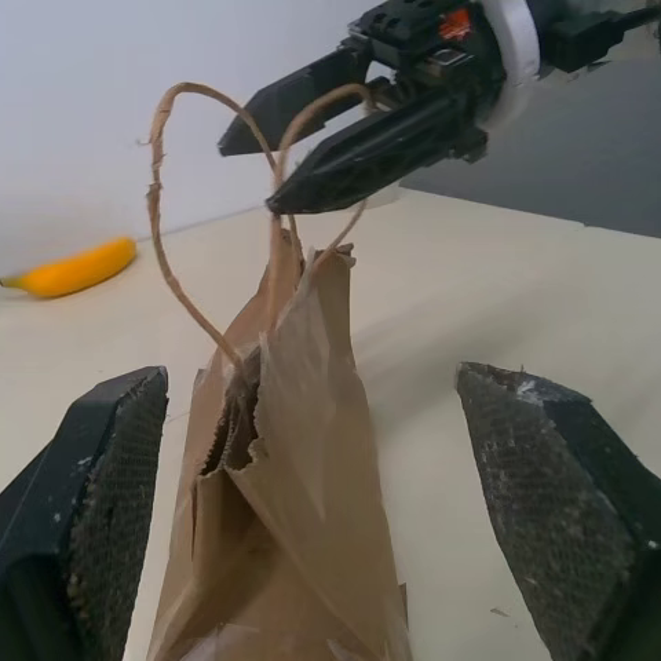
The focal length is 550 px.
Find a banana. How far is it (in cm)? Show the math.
Pixel: (75, 274)
Endpoints: (23, 290), (136, 252)
Size in the image = √((136 − 23)² + (290 − 252)²) = 119 px
Actual size ≈ 13.6 cm
Depth = focal length × actual size / size in the image = 550 × 13.6 / 119 = 62.9 cm
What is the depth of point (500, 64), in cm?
19.6
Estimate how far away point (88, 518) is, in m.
0.064
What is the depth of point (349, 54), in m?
0.233
